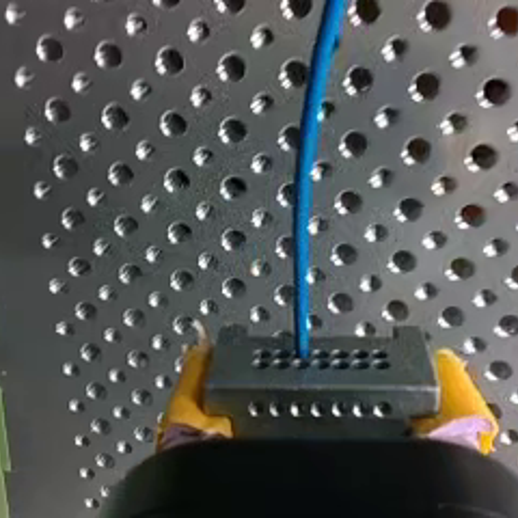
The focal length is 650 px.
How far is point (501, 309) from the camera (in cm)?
22.8
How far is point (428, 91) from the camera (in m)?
0.20
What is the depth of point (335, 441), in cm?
8.4
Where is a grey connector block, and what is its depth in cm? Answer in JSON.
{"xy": [348, 393], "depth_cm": 11.2}
